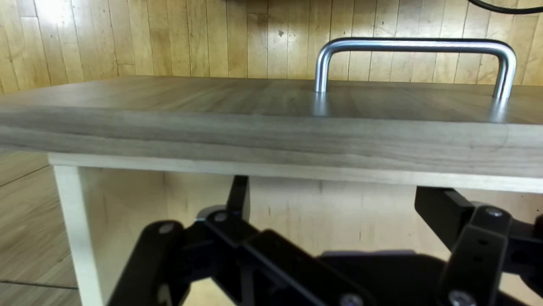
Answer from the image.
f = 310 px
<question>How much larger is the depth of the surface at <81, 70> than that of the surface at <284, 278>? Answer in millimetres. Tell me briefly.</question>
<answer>by 894 mm</answer>
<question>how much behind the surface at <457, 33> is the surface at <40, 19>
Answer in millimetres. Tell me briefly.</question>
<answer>Around 139 mm deeper.</answer>
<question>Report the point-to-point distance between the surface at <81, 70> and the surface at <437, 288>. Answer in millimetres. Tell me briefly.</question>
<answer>1142 mm or so.</answer>
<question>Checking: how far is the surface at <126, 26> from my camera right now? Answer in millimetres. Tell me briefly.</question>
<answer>Roughly 909 mm from the viewpoint.</answer>
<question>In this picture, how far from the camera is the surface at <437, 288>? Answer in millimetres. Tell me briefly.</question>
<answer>It's about 74 mm away.</answer>
